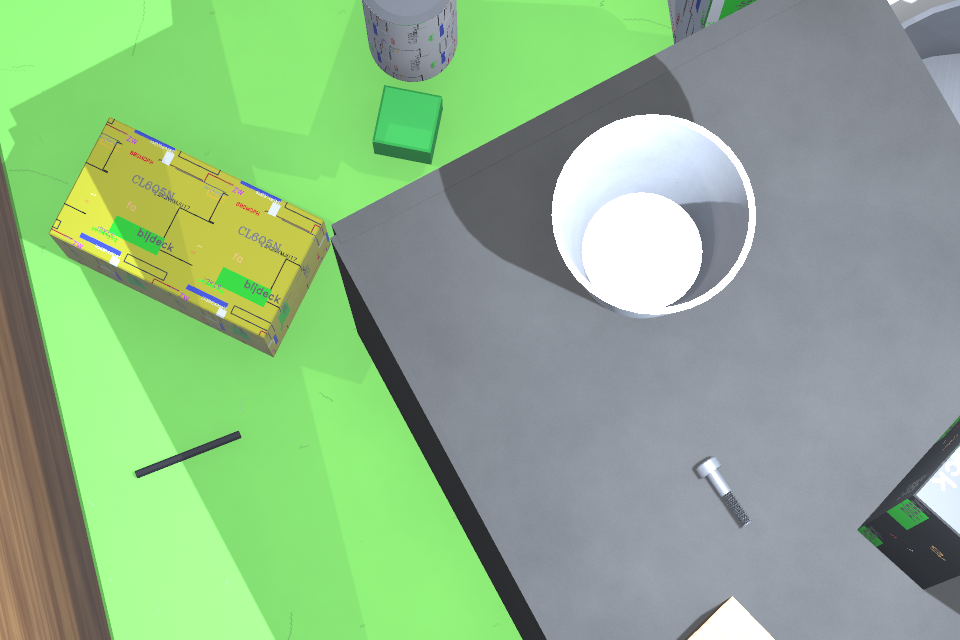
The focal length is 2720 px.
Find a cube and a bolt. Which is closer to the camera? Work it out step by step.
Cube: pixel (407, 124), depth ≈ 157.7 cm
Bolt: pixel (722, 487), depth ≈ 127.4 cm
Depths: 127.4 < 157.7
Closer to the camera: bolt
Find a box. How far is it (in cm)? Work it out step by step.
Pixel: (191, 236)
Endpoints: (76, 180), (306, 292)
Span in pixels = √((306 − 76)² + (292 − 180)²) = 256 px
Actual span ≈ 14.7 cm
Distance = focal length × actual span ÷ span in pixels = 2720 × 14.7 ÷ 256 = 156.2 cm
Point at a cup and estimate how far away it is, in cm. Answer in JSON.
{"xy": [653, 215], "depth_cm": 130.0}
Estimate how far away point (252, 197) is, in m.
1.528
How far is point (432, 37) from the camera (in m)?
1.526
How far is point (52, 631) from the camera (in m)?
1.499
